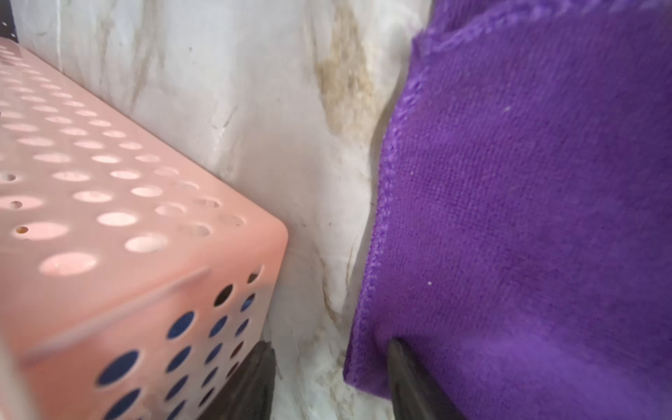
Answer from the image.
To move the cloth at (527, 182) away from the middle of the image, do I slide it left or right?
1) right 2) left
1
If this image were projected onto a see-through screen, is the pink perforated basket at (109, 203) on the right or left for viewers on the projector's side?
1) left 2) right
1
